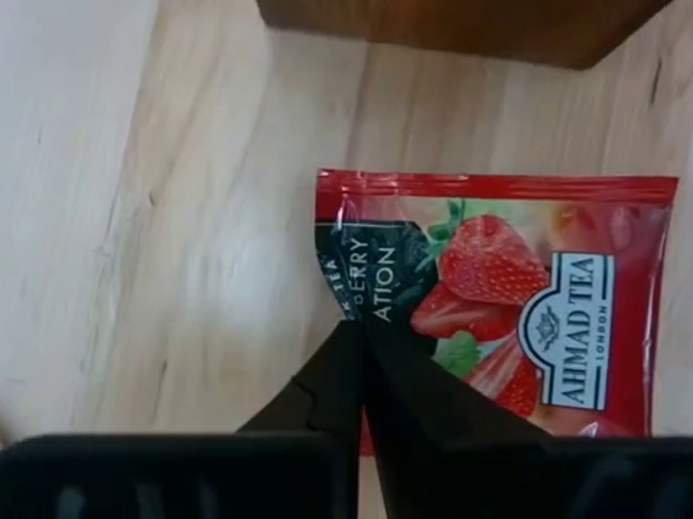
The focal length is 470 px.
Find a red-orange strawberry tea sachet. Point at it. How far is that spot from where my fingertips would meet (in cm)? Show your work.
Where the fingertips would meet: pixel (364, 345), depth ≈ 11.0 cm
Red-orange strawberry tea sachet: pixel (503, 261), depth ≈ 8.6 cm
Forward = object depth - fingertip depth = 8.6 - 11.0 = -2.4 cm
Right of the fingertips ≈ 2.3 cm
Down from the fingertips ≈ -1.9 cm
Straight-line distance = sqrt(forward^2 + right^2 + down^2) = sqrt((-2.4)^2 + 2.3^2 + (-1.9)^2) = 3.8 cm
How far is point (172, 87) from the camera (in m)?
0.09
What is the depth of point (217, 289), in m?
0.09
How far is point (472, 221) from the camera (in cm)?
8.7
